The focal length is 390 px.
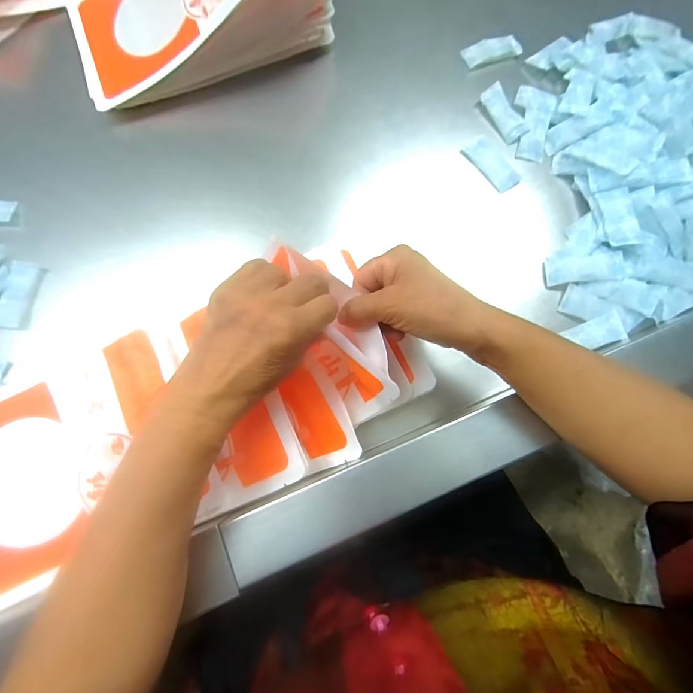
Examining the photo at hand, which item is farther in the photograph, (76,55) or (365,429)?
(76,55)

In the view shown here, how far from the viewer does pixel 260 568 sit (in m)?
0.27

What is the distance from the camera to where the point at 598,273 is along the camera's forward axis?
379mm

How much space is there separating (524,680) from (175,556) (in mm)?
203

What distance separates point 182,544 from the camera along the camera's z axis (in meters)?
0.24

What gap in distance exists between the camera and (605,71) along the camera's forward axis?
429 mm

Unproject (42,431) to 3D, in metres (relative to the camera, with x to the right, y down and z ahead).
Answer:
(-0.262, 0.073, 0.336)

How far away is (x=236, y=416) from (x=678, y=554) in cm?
28.8

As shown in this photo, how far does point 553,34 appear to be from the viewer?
1.523 feet

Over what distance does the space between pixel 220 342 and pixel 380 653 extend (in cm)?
20.3

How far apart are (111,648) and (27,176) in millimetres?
459

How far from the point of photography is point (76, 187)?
1.398 ft

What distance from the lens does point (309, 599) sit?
0.38 m

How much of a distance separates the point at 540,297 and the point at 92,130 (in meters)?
0.52

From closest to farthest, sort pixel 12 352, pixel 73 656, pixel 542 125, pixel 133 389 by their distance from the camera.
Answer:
1. pixel 73 656
2. pixel 133 389
3. pixel 12 352
4. pixel 542 125

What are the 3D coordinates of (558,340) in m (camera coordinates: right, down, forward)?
(0.144, -0.004, 0.264)

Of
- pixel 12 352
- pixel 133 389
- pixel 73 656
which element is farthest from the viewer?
pixel 12 352

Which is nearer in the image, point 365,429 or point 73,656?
point 73,656

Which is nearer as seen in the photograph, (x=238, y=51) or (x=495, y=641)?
(x=495, y=641)

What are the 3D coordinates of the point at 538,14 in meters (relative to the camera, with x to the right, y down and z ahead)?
(0.233, -0.402, 0.472)

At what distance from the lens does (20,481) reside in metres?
0.33

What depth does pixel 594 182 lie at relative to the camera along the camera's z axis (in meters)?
0.40

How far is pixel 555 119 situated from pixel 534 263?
0.16 metres
